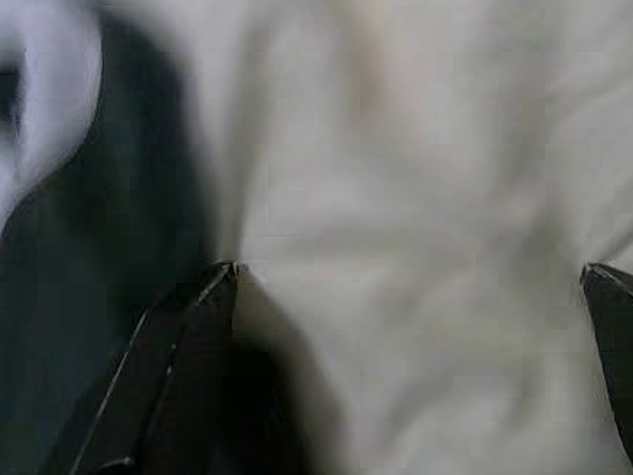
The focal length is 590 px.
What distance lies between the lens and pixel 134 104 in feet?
0.370

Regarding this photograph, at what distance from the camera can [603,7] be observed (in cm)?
9.7

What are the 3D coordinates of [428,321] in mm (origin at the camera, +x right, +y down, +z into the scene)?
(20, 15, 102)

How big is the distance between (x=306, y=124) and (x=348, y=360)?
0.140ft

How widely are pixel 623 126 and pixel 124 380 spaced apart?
89 millimetres

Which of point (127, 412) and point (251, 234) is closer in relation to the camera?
point (127, 412)

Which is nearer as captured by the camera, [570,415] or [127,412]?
[127,412]

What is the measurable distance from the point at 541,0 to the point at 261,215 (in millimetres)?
63

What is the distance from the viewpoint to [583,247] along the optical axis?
0.335ft

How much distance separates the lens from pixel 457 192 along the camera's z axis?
0.330 feet

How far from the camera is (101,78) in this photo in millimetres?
115

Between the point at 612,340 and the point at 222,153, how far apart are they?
7.4cm

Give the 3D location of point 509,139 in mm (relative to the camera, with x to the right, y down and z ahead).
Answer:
(34, -17, 99)

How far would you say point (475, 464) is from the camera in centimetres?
10.0

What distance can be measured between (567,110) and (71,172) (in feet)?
0.302

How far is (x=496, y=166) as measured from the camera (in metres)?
0.099

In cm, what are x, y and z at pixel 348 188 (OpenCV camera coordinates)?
(0.6, -0.9, 10.4)

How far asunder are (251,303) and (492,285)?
1.71 inches

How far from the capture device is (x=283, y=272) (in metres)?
0.105

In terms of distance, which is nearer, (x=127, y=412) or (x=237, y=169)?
(x=127, y=412)

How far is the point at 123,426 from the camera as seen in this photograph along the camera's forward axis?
0.070 metres
